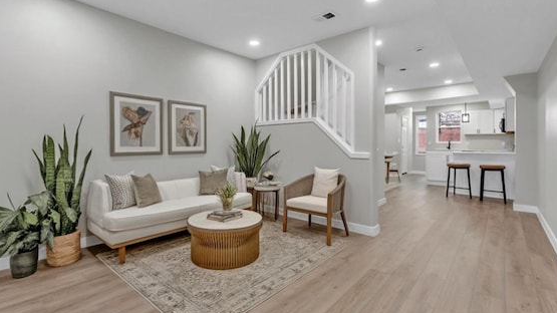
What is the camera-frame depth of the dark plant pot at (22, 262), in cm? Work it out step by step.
Opposite edges: (38, 247), (12, 277)
Real size parallel to the image plane ≈ 36.7 cm
Apparent size = √((38 - 12)² + (277 - 247)²) = 40 px
Focal length ≈ 270 px
Distance from the camera = focal length · real size / apparent size = 270 · 36.7 / 40 = 247.7 cm
